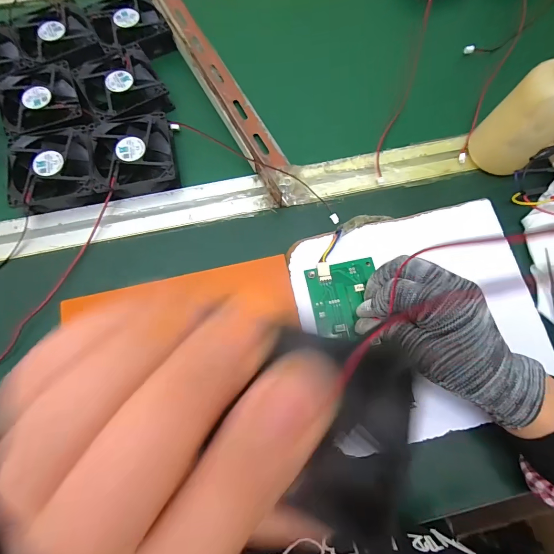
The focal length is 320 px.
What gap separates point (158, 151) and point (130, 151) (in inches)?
1.04

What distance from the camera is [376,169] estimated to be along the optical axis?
340 millimetres

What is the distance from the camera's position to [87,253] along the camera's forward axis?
32.1 centimetres

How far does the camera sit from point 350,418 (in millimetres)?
269

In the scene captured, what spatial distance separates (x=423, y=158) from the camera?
35.2 centimetres

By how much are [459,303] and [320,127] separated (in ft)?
1.431

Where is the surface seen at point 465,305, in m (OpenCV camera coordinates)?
(0.125, 0.019, 0.211)

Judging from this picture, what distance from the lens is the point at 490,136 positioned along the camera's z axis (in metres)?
0.326

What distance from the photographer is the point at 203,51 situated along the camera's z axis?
38.9 cm

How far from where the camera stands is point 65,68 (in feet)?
1.164

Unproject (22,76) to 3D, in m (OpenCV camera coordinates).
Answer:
(-0.276, -0.219, 0.354)

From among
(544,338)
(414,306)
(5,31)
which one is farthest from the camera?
(5,31)

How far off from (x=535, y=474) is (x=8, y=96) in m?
0.606

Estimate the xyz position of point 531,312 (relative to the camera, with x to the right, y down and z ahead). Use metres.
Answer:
(0.234, 0.032, 0.293)

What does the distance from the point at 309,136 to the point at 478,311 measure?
43.8cm

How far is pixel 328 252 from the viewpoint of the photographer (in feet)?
0.981

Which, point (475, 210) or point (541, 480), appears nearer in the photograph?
point (541, 480)

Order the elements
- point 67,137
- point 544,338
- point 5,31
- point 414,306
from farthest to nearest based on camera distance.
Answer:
point 5,31, point 67,137, point 544,338, point 414,306

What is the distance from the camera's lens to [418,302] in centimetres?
22.7

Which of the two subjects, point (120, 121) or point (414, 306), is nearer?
point (414, 306)

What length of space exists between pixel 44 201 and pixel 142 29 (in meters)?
0.235

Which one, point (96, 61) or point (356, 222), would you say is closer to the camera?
point (356, 222)

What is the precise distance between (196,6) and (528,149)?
0.443 m
